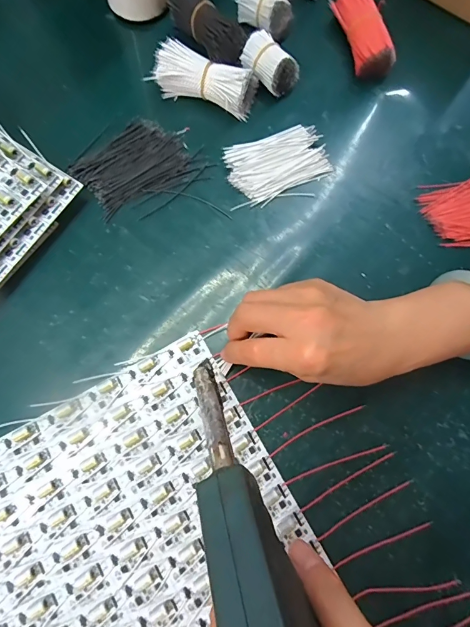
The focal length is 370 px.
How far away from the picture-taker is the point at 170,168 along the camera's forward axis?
0.35 meters

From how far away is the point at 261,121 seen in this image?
1.198 feet

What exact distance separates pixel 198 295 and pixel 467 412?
24.2 centimetres

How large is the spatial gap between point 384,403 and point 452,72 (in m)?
0.34

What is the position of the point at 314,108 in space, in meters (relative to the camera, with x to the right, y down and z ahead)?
(0.079, -0.202, 0.368)

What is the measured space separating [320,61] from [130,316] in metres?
0.32

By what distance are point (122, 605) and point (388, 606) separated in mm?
188

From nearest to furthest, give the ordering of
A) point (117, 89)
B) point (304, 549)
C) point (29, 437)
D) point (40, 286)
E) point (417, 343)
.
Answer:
point (304, 549)
point (417, 343)
point (29, 437)
point (40, 286)
point (117, 89)

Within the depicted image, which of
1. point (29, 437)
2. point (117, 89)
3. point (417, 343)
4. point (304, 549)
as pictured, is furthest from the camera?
point (117, 89)

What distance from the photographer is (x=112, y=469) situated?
0.931 ft

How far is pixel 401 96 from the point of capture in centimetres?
37.2

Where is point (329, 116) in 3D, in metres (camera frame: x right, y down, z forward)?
(0.092, -0.193, 0.365)

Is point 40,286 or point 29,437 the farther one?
point 40,286

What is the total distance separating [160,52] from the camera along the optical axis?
0.34m

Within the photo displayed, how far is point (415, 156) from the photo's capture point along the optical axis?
1.170ft

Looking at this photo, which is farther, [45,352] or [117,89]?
[117,89]

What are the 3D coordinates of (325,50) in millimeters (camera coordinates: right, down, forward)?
(93, -269, 382)

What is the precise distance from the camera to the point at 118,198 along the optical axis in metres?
0.34

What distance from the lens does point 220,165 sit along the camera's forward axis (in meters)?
0.35

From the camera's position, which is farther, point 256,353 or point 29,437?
point 29,437

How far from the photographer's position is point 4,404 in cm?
28.9

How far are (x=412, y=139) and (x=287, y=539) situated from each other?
0.37 metres

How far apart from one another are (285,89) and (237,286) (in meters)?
0.20
